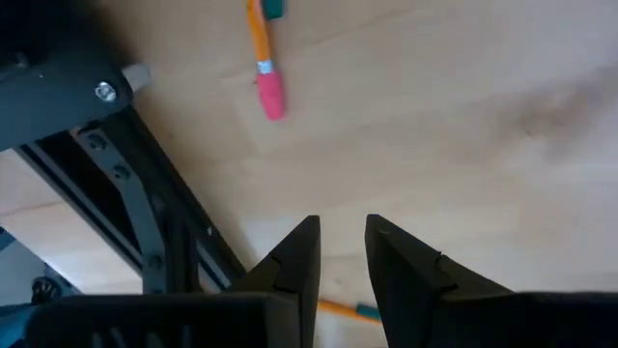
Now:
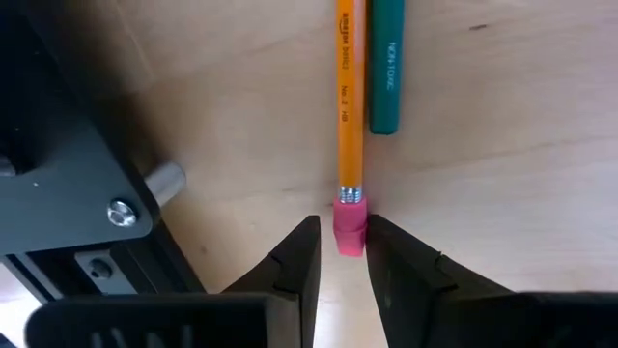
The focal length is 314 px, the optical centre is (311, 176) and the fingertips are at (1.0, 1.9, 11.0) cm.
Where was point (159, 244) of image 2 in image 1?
[135, 126]
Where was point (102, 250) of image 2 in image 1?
[96, 128]
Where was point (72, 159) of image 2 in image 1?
[66, 53]
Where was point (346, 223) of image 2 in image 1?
[264, 90]
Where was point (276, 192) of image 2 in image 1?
[216, 79]
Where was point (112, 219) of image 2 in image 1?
[98, 94]
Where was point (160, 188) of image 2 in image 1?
[132, 77]
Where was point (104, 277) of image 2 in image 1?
[99, 148]
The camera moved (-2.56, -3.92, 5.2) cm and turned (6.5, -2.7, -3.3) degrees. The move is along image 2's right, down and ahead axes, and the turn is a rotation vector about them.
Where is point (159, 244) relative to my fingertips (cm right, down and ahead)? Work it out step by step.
Same point in image 1: (135, 126)
Lens distortion: small
Without the rotation = (135, 126) rotated by (-6.5, 2.7, 3.3) degrees = (158, 154)
Parallax in y = 154 - 244 = -90 px
Pixels from centre = 154 - 176 = -22 px
Depth = (focal length * move down - pixels from centre * move ahead) / parallax = (314 * (-3.92) - (-22) * 5.2) / (-90) = (-1230.88 - (-114.4)) / (-90) = -1116.48 / (-90) = 12.4 cm
Right of the camera = (x - centre x) * depth / focal length = (159 - 311) * 12.4 / 314 = -6.0 cm
Down from the camera = (y - centre y) * depth / focal length = (244 - 176) * 12.4 / 314 = 2.7 cm
From the fingertips = (right, down, depth) - fingertips = (-6.0, 2.7, 12.4) - (1.0, 1.9, 11.0) = (-7.0, 0.8, 1.4) cm
If I closed now, would that point be between the fingertips? no
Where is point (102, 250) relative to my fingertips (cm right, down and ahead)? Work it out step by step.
Same point in image 1: (96, 128)
Lens distortion: small
Without the rotation = (96, 128) rotated by (-6.5, 2.7, 3.3) degrees = (122, 154)
Parallax in y = 154 - 250 = -96 px
Pixels from centre = 154 - 176 = -22 px
Depth = (focal length * move down - pixels from centre * move ahead) / parallax = (314 * (-3.92) - (-22) * 5.2) / (-96) = (-1230.88 - (-114.4)) / (-96) = -1116.48 / (-96) = 11.6 cm
Right of the camera = (x - centre x) * depth / focal length = (102 - 311) * 11.6 / 314 = -7.7 cm
Down from the camera = (y - centre y) * depth / focal length = (250 - 176) * 11.6 / 314 = 2.7 cm
From the fingertips = (right, down, depth) - fingertips = (-7.7, 2.7, 11.6) - (1.0, 1.9, 11.0) = (-8.7, 0.8, 0.6) cm
If I closed now, would that point be between the fingertips? no
